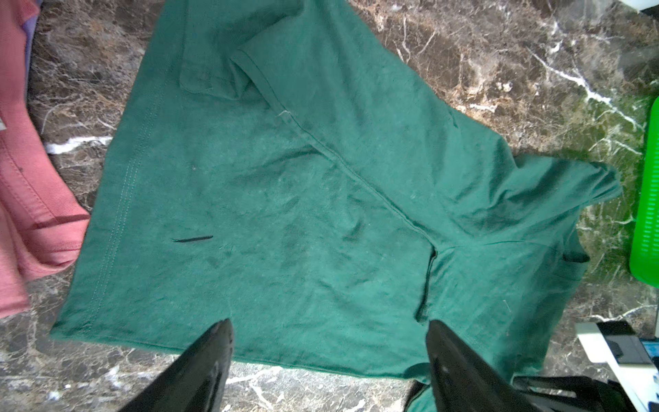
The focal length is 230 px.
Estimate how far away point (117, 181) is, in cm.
19.7
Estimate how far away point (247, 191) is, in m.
0.226
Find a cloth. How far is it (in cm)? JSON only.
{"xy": [376, 216], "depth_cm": 26.5}
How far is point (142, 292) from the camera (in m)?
0.208
